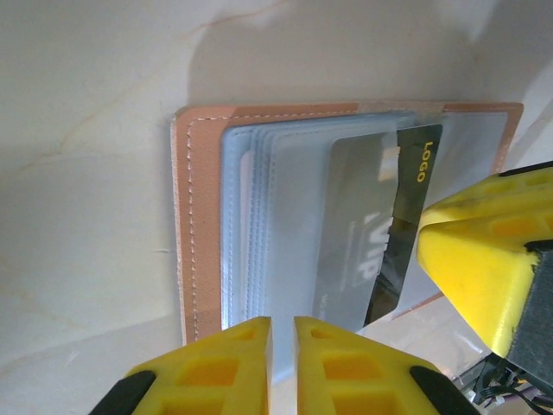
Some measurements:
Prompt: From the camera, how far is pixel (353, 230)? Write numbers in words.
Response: Twelve centimetres

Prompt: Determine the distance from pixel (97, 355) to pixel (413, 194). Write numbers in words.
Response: Twelve centimetres

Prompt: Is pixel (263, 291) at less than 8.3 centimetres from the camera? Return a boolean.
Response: False

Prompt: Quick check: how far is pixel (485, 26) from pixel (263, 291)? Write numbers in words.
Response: Thirteen centimetres

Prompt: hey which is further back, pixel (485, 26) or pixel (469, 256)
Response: Pixel (485, 26)

